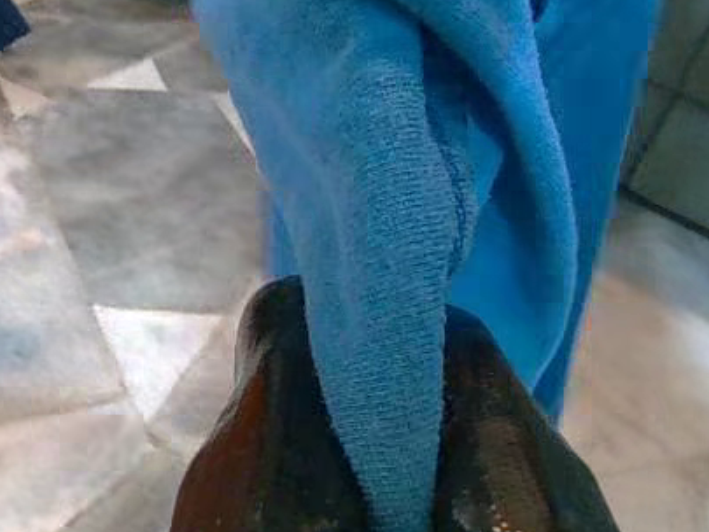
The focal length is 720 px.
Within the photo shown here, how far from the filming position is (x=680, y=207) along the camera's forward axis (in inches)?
39.54

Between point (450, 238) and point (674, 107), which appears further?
point (674, 107)

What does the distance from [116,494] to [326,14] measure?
2.433ft

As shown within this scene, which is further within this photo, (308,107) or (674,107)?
(674,107)

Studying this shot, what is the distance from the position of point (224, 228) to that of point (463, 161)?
3.008 feet

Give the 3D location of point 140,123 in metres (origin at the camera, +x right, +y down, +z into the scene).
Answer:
(-0.340, -0.227, 1.094)

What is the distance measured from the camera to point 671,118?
0.913 m

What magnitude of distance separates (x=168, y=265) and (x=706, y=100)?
70.4 centimetres

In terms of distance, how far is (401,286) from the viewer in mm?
64

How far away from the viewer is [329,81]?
7.6 centimetres

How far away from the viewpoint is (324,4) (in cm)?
8.0

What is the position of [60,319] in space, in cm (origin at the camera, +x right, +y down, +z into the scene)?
(-36.8, 6.6, 85.3)

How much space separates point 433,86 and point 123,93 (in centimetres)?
116.2

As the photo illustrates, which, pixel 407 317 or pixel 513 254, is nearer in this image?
pixel 407 317

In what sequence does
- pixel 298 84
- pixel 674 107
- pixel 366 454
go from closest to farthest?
pixel 366 454
pixel 298 84
pixel 674 107

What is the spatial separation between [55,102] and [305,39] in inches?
45.70

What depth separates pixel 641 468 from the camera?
814 millimetres

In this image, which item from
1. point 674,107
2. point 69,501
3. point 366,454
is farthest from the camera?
point 674,107

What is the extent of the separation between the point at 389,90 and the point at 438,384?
0.098 feet

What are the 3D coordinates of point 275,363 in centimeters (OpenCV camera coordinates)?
(-0.8, 1.0, 7.0)

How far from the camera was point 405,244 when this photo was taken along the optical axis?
0.065 meters

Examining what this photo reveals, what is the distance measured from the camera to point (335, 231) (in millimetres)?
71

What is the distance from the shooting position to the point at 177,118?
43.72 inches
